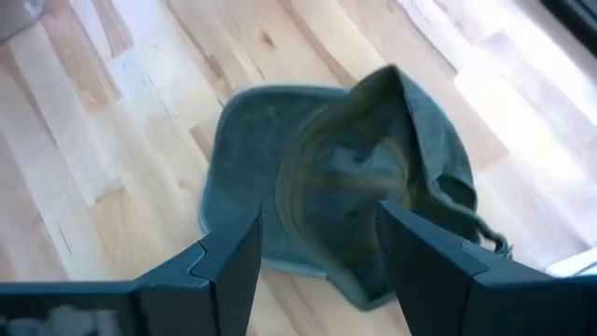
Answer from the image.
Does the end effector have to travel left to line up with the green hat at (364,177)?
no
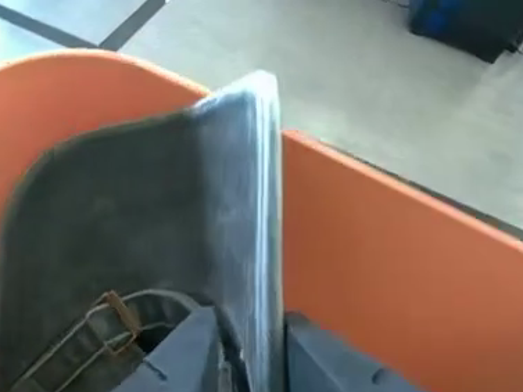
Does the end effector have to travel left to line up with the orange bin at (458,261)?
no
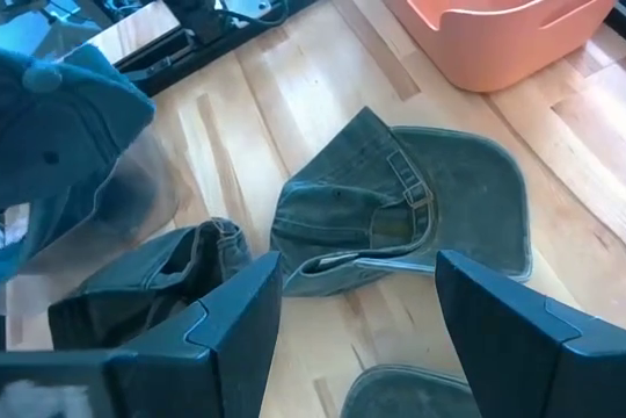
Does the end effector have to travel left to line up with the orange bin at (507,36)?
no
